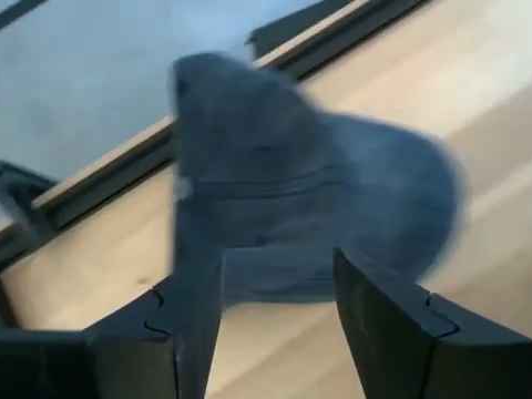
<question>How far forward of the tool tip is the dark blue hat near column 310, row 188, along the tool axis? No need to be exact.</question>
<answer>approx. 0.11 meters</answer>
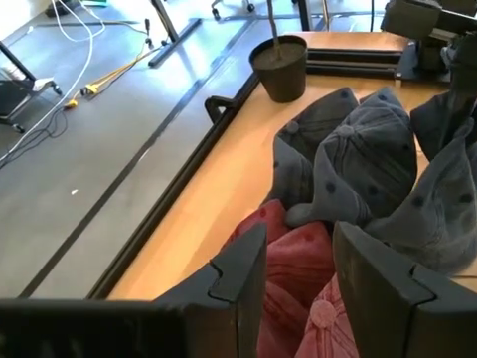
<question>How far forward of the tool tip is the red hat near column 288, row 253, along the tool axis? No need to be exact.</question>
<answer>approx. 0.14 meters</answer>
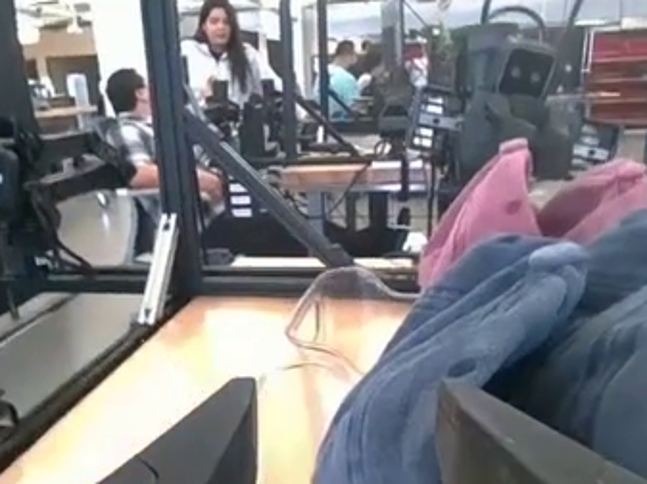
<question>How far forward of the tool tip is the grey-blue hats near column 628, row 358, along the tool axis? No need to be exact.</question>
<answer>approx. 0.06 meters</answer>
